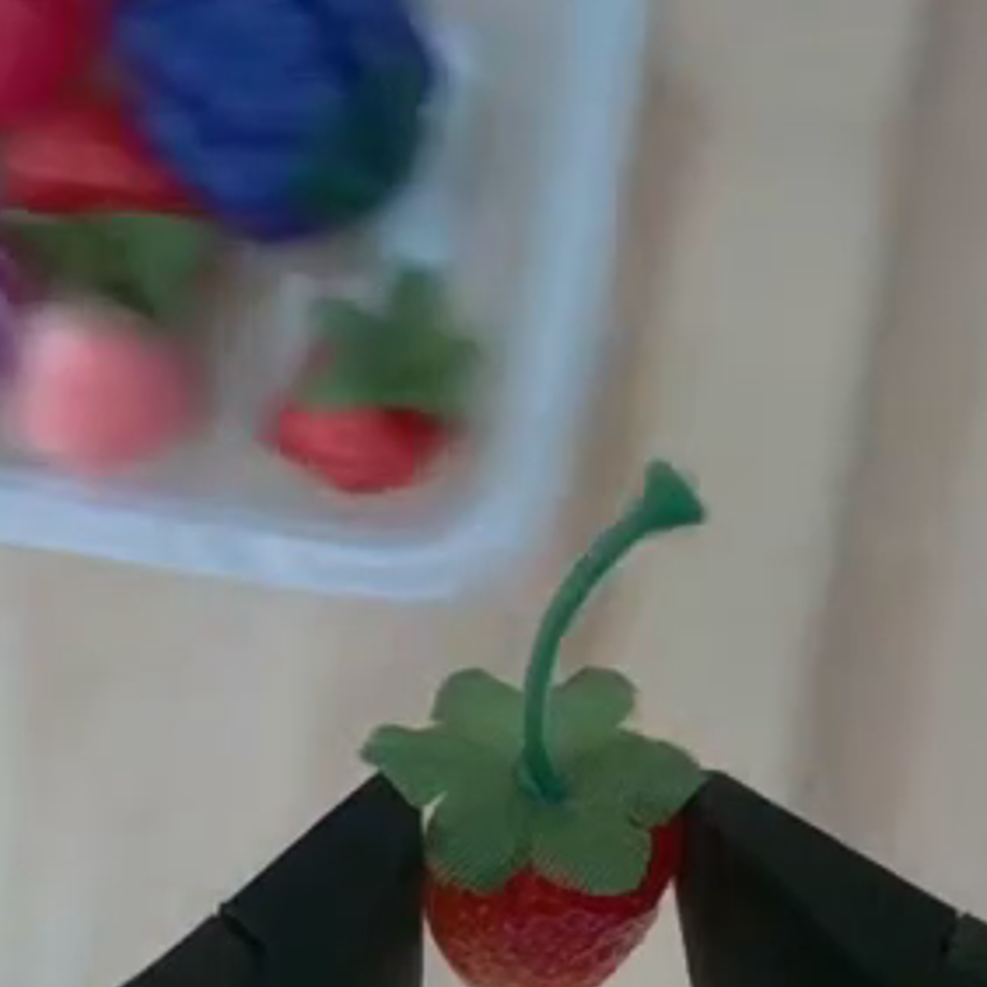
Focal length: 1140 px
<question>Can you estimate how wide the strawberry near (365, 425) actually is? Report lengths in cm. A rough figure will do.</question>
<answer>3 centimeters</answer>
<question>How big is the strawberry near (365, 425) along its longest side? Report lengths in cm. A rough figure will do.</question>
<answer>4 centimeters</answer>
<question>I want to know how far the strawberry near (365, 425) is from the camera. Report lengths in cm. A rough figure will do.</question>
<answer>19 centimeters</answer>
